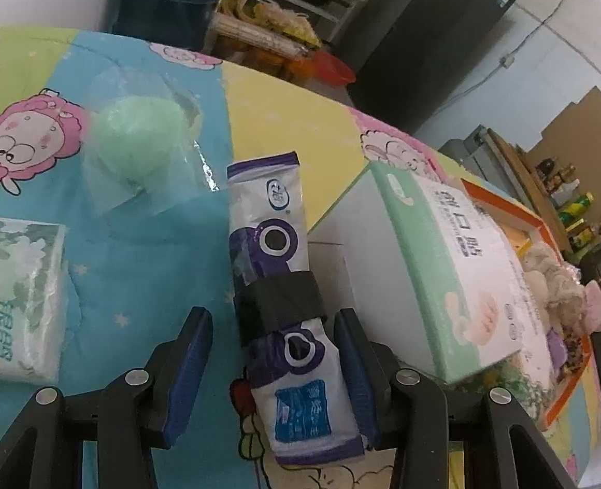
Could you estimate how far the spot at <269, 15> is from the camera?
~102cm
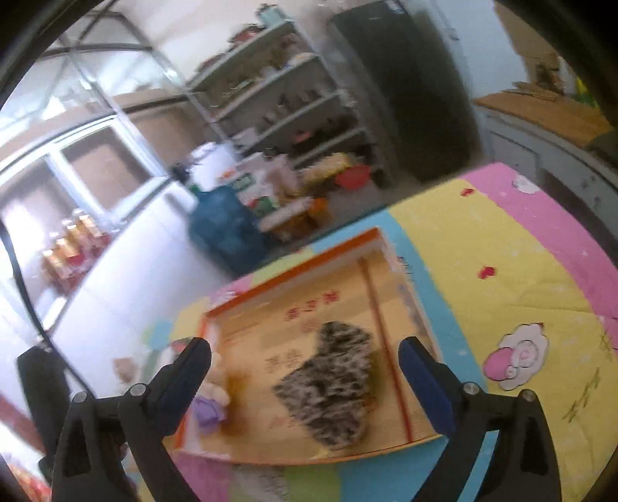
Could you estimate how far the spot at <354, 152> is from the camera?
~181cm
